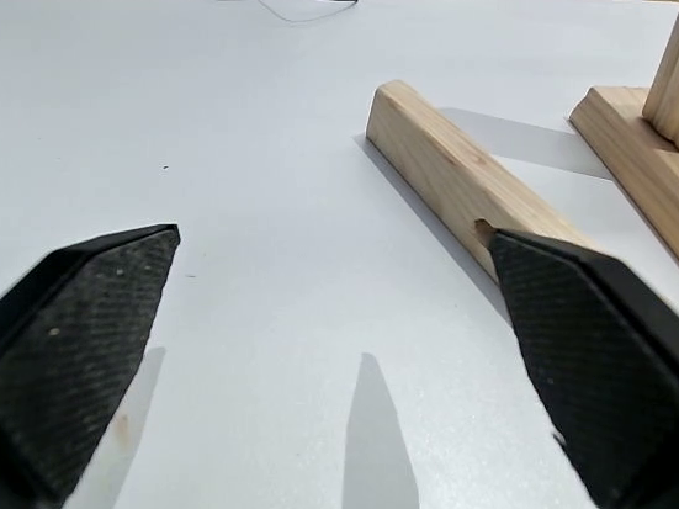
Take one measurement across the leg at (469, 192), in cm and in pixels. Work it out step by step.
Physical size ≈ 3.8 cm
Edge pixels: (443, 223), (497, 160)
Size in pixels = √((497 − 443)² + (223 − 160)²) = 83 px
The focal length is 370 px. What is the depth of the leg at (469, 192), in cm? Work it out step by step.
Distance from the camera = focal length × physical size / size in pixels = 370 × 3.8 / 83 = 16.9 cm
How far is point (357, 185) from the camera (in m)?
0.211
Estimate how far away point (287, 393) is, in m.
0.136
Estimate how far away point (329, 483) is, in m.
0.119
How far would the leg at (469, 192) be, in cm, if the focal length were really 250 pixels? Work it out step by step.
Distance from the camera = focal length × physical size / size in pixels = 250 × 3.8 / 83 = 11.4 cm
